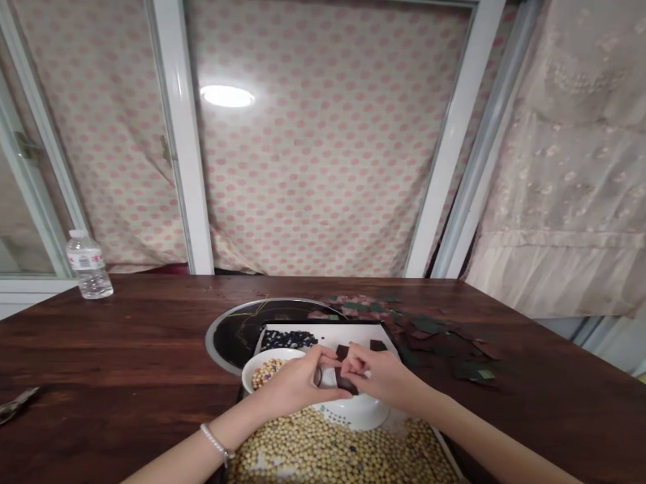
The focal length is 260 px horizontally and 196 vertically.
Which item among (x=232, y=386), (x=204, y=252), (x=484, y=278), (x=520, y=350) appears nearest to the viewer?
(x=232, y=386)

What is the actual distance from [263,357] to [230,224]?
0.59m

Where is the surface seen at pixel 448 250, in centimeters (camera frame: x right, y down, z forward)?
(43.5, 4.5, 92.5)

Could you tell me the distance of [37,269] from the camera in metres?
0.82

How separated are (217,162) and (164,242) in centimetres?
37.3

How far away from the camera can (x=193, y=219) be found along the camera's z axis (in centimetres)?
75.0

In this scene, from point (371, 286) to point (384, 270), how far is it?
208 millimetres

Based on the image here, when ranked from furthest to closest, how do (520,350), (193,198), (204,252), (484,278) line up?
(484,278) → (204,252) → (193,198) → (520,350)

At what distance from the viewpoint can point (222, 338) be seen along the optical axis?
466 mm

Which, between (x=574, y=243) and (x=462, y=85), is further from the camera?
(x=574, y=243)

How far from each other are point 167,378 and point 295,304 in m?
0.33

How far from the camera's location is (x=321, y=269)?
0.95 metres

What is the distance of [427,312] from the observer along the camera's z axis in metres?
0.64

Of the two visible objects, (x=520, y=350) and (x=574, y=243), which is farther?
(x=574, y=243)

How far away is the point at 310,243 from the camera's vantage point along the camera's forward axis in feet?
2.93

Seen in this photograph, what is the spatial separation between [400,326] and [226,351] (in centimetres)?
35.9

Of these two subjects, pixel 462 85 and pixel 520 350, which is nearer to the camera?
pixel 520 350

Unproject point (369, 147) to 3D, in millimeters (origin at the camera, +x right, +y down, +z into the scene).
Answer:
(134, -370, 808)

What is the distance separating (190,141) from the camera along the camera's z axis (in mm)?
684

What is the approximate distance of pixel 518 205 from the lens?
2.710 feet

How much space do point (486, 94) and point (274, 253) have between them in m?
0.86

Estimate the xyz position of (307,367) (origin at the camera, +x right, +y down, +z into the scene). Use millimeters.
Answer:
(-20, 209, 301)

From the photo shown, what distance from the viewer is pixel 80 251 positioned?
559 mm
